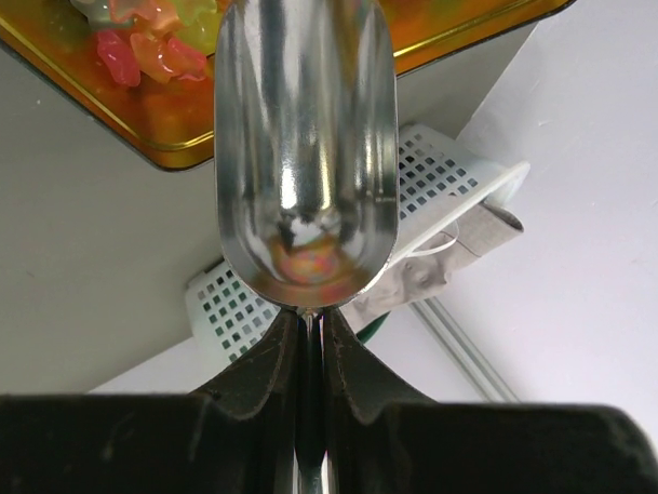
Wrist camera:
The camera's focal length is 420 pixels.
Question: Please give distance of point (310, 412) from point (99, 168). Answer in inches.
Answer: 7.2 in

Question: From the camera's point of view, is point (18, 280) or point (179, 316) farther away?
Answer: Point (179, 316)

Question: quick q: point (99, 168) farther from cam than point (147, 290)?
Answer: Nope

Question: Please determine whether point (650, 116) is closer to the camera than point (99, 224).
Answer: Nope

